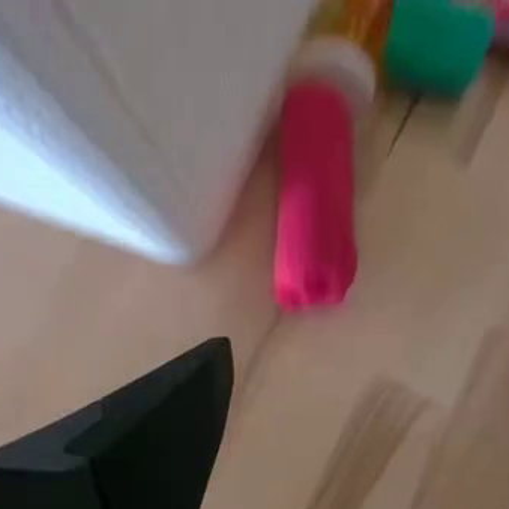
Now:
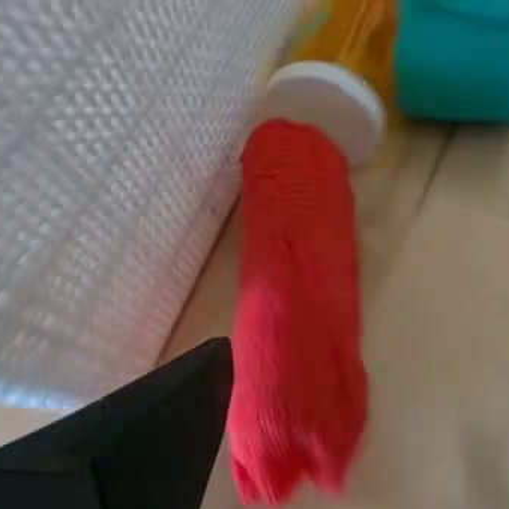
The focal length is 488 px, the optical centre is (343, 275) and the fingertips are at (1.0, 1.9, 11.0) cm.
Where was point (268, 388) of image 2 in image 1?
[305, 241]
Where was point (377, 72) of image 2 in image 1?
[371, 54]
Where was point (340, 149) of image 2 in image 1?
[342, 105]
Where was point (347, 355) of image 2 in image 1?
[348, 224]
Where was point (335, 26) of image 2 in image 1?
[346, 17]
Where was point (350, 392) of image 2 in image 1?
[350, 247]
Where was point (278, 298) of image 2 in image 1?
[309, 190]
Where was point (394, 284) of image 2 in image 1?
[373, 197]
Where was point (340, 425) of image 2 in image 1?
[344, 266]
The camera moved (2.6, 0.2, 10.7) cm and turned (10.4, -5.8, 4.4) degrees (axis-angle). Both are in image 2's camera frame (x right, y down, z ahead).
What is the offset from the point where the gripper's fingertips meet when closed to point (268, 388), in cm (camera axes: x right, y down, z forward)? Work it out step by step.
Match in image 1: (305, 241)
Lens distortion: small
With the camera's turn undone = (305, 241) rotated by (-10.4, 5.8, -4.4) degrees = (355, 331)
Parallax in x = 355 - 268 = 87 px
Pixels from centre = 355 - 343 = 12 px
Depth = (focal length · move right - pixels from centre · move ahead) / parallax = (488 · 2.6 - 12 · 10.7) / 87 = (1268.8 - 128.4) / 87 = 1140.4 / 87 = 13.1 cm
Right of the camera = (x - centre x) · depth / focal length = (268 - 343) · 13.1 / 488 = -2.0 cm
Down from the camera = (y - centre y) · depth / focal length = (388 - 275) · 13.1 / 488 = 3.0 cm
From the fingertips = (right, down, depth) - fingertips = (-2.0, 3.0, 13.1) - (1.0, 1.9, 11.0) = (-3.0, 1.1, 2.1) cm
Is that point where the fingertips would close? no
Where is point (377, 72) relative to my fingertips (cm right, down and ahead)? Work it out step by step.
Match in image 1: (371, 54)
Lens distortion: small
With the camera's turn undone = (371, 54) rotated by (-10.4, 5.8, -4.4) degrees = (405, 149)
Parallax in y = 149 - 72 = 77 px
Pixels from centre = 149 - 275 = -126 px
Depth = (focal length · move down - pixels from centre · move ahead) / parallax = (488 · 0.2 - (-126) · 10.7) / 77 = (97.6 - (-1348.2)) / 77 = 1445.8 / 77 = 18.8 cm
Right of the camera = (x - centre x) · depth / focal length = (377 - 343) · 18.8 / 488 = 1.3 cm
Down from the camera = (y - centre y) · depth / focal length = (72 - 275) · 18.8 / 488 = -7.8 cm
From the fingertips = (right, down, depth) - fingertips = (1.3, -7.8, 18.8) - (1.0, 1.9, 11.0) = (0.3, -9.7, 7.8) cm
Is that point where the fingertips would close? no
